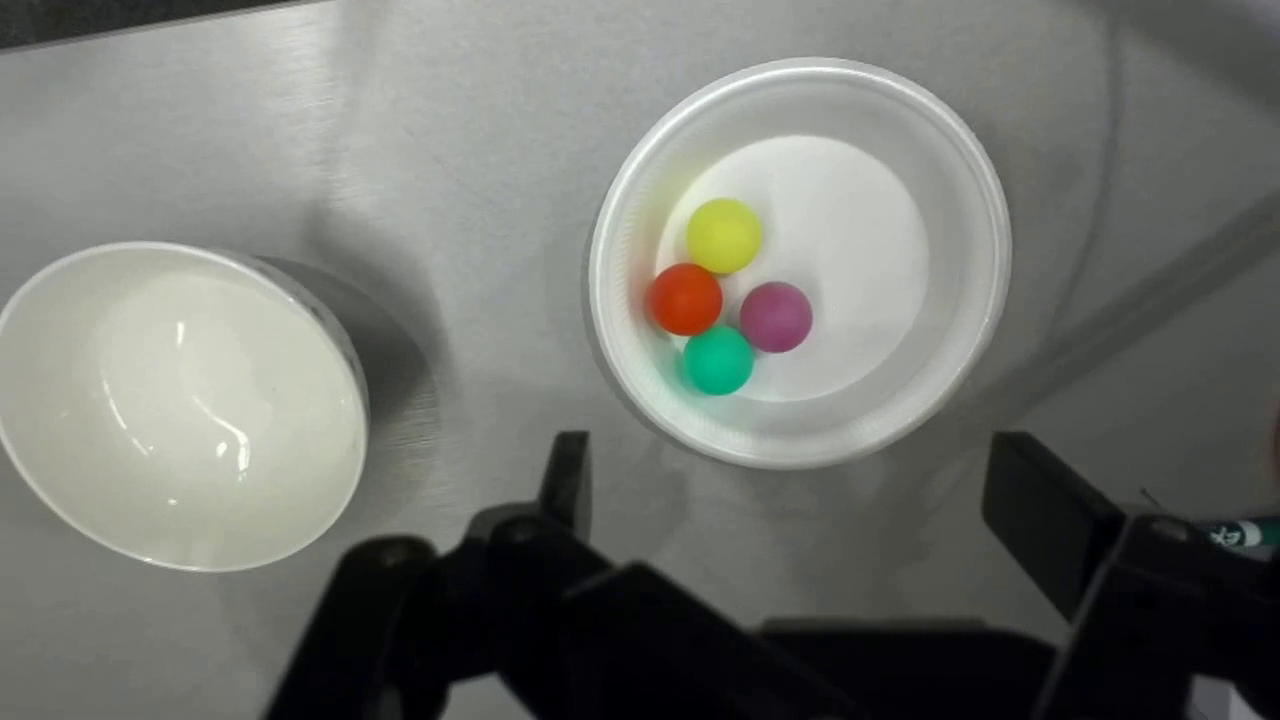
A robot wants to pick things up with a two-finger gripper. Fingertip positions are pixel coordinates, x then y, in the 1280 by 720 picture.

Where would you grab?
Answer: [[668, 359], [798, 267]]

